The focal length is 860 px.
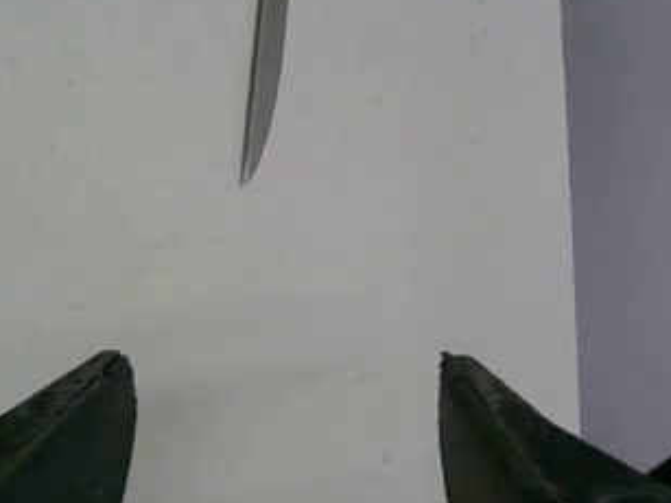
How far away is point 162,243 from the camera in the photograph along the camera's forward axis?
0.350 metres

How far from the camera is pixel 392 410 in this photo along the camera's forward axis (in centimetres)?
49.6

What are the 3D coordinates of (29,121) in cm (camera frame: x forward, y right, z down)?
(29.9, -10.7, -4.6)

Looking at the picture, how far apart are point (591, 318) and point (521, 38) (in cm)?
28.6

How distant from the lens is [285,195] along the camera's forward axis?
16.55 inches

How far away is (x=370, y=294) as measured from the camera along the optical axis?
47.9 centimetres

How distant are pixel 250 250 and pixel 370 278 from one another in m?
0.104

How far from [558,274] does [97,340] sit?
1.615 ft

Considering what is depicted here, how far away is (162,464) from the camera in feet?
1.131

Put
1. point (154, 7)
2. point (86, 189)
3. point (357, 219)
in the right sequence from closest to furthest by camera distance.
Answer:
point (86, 189) < point (154, 7) < point (357, 219)

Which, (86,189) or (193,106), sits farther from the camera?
(193,106)

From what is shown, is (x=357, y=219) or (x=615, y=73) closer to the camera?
(x=357, y=219)

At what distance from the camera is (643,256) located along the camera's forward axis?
79.1 cm

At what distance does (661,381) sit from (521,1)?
0.364 metres

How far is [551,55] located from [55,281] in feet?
1.782

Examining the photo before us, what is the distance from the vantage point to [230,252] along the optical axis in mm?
384

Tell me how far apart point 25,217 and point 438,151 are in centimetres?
31.6

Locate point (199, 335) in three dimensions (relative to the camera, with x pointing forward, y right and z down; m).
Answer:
(0.367, -0.058, 0.036)

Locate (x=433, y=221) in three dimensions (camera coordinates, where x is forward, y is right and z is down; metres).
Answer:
(0.546, 0.062, -0.018)

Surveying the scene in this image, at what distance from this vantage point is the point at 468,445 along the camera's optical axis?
113 millimetres

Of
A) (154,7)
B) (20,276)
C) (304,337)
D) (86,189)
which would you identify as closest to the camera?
(20,276)

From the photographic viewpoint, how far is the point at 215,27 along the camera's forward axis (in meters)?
0.382
